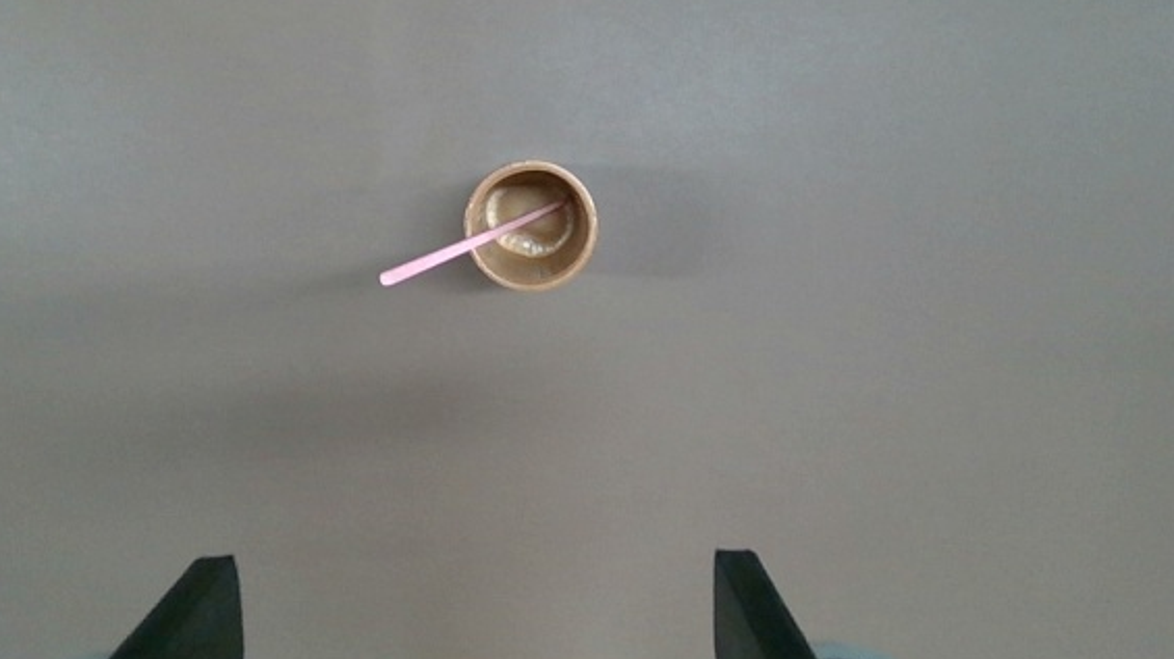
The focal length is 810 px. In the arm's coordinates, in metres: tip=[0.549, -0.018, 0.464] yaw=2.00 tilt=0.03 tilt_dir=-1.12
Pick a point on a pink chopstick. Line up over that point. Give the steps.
Pink chopstick: pixel (464, 248)
Spot straight below the gripper: (530, 281)
Error right in the image ≈ -0.036 m
Error up in the image ≈ 0.037 m
Image right, in the arm's axes = (cos(yaw), sin(yaw)) = (cos(2.00), sin(2.00)) = (-0.416, 0.909)
Image up, in the arm's axes = (-sin(yaw), cos(yaw)) = (-0.909, -0.416)
Move = error right × image right + error up × image up = -0.036 × (-0.416, 0.909) + 0.037 × (-0.909, -0.416) = (-0.019, -0.048) m
Target = tip + move = (0.549, -0.018) + (-0.019, -0.048) = (0.530, -0.066) m
Length of the move = √((-0.019)² + (-0.048)²) = 0.052 m
Lined up already (within 0.02 m)? 0.052 ≥ 0.02, so no
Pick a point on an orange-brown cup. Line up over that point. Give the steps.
Orange-brown cup: pixel (537, 258)
Spot straight below the gripper: (530, 281)
Error right in the image ≈ 0.007 m
Error up in the image ≈ 0.022 m
Image right, in the arm's axes = (cos(yaw), sin(yaw)) = (cos(2.00), sin(2.00)) = (-0.416, 0.909)
Image up, in the arm's axes = (-sin(yaw), cos(yaw)) = (-0.909, -0.416)
Move = error right × image right + error up × image up = 0.007 × (-0.416, 0.909) + 0.022 × (-0.909, -0.416) = (-0.023, -0.003) m
Target = tip + move = (0.549, -0.018) + (-0.023, -0.003) = (0.526, -0.021) m
Length of the move = √((-0.023)² + (-0.003)²) = 0.023 m
Lined up already (within 0.02 m)? 0.023 ≥ 0.02, so no
